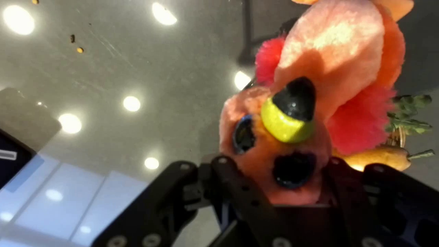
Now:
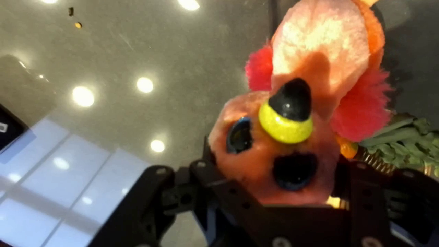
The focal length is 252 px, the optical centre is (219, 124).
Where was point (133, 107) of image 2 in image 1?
[137, 119]
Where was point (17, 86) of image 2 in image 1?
[23, 114]
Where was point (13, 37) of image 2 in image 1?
[18, 68]
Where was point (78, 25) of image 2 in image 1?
[80, 50]
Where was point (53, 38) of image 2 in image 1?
[57, 65]
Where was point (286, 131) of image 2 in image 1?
moved
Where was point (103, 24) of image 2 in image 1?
[103, 46]
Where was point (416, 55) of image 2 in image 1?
hidden
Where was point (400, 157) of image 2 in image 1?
hidden
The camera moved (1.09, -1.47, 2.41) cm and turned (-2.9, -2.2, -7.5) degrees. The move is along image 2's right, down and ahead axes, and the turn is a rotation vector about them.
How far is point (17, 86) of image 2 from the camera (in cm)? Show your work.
Match in image 1: (23, 114)
Lens distortion: small
Without the rotation = (23, 114) rotated by (2.9, 2.2, 7.5) degrees = (41, 77)
Disparity in x = 41 - 17 = 24 px
Pixels from centre = 41 - 219 = -178 px
Depth = (focal length · move right - pixels from centre · move ahead) / disparity = (252 · 1.09 - (-178) · 2.41) / 24 = (274.68 - (-428.98)) / 24 = 703.66 / 24 = 29.3 cm
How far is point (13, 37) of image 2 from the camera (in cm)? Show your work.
Match in image 1: (18, 68)
Lens distortion: small
Without the rotation = (18, 68) rotated by (2.9, 2.2, 7.5) degrees = (40, 31)
Disparity in x = 40 - 13 = 27 px
Pixels from centre = 40 - 219 = -179 px
Depth = (focal length · move right - pixels from centre · move ahead) / disparity = (252 · 1.09 - (-179) · 2.41) / 27 = (274.68 - (-431.39)) / 27 = 706.07 / 27 = 26.2 cm
